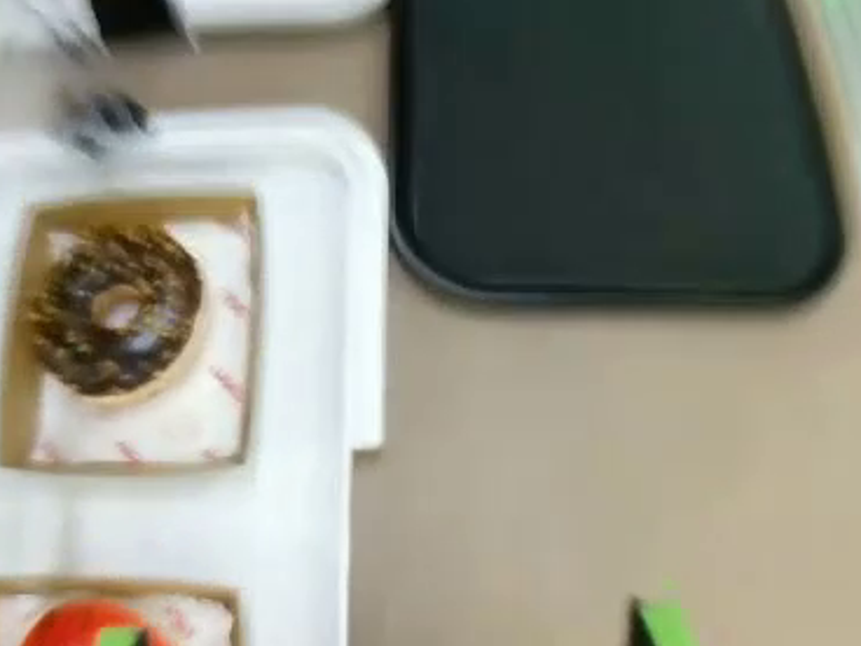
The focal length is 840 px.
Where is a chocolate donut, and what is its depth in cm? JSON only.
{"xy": [115, 312], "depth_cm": 41.5}
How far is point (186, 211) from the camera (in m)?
0.44
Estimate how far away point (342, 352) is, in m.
0.43
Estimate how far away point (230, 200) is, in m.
0.43
